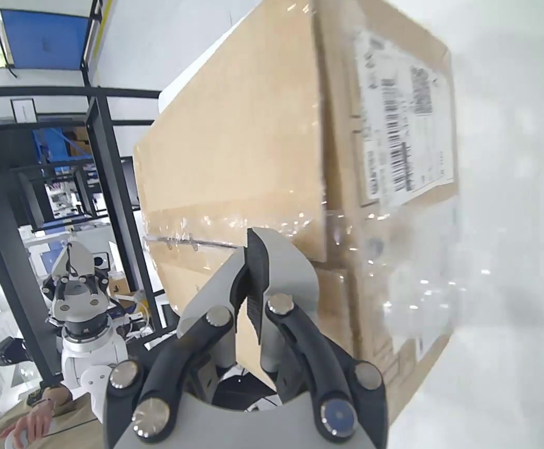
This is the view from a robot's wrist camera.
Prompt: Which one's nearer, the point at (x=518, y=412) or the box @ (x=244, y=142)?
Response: The box @ (x=244, y=142), it seems.

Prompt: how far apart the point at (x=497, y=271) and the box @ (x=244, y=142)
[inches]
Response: roughly 8.9 inches

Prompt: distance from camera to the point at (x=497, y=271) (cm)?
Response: The point at (x=497, y=271) sits about 20.4 centimeters away.

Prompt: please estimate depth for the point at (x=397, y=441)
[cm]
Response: The point at (x=397, y=441) sits about 30.4 centimeters away.

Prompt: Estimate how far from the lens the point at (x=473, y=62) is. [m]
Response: About 0.182 meters.

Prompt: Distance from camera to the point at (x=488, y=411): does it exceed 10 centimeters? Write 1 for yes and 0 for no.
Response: 1

